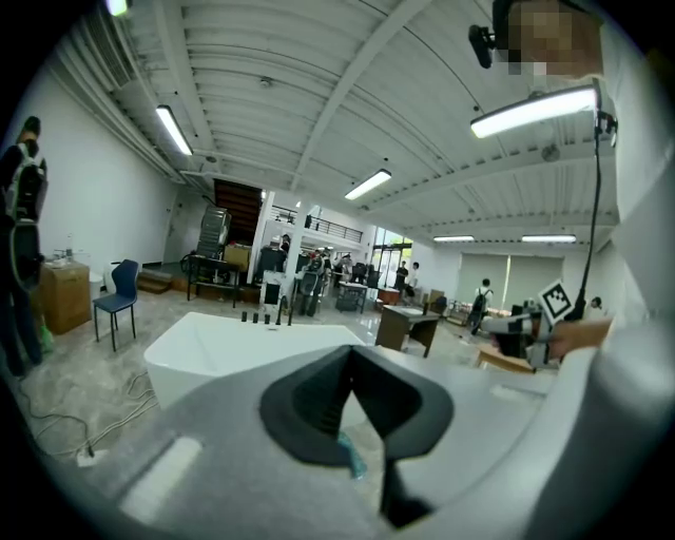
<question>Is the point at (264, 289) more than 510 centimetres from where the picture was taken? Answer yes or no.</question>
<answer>no</answer>
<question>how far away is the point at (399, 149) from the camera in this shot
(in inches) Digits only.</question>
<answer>71.8</answer>
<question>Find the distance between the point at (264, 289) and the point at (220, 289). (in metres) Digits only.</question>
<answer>1.070</answer>
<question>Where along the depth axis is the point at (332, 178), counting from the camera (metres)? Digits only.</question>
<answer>2.965</answer>
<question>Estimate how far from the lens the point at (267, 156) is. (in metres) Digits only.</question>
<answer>2.384</answer>
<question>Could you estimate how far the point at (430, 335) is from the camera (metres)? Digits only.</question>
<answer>2.238</answer>
